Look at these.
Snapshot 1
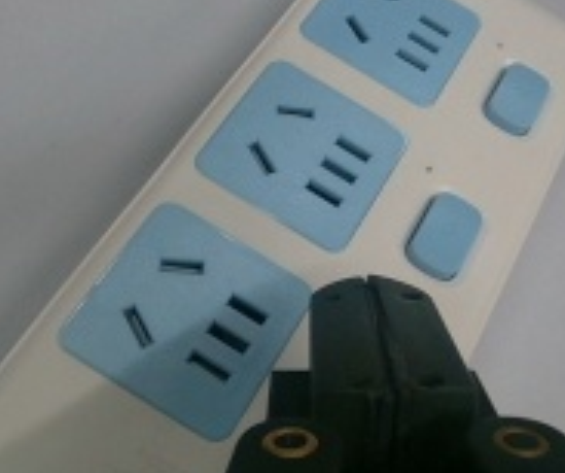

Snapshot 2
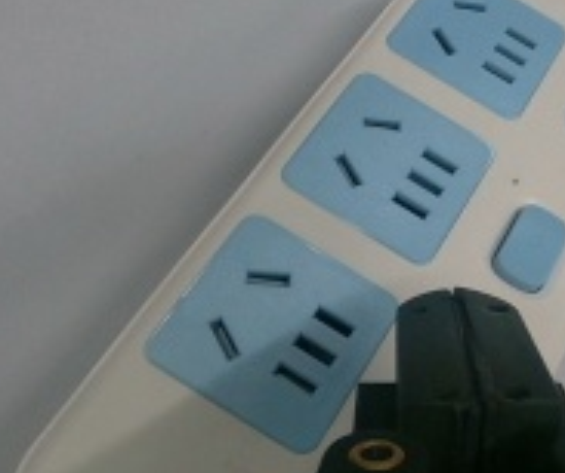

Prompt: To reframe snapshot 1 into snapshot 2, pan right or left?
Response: left

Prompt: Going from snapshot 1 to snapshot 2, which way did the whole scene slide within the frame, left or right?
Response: right

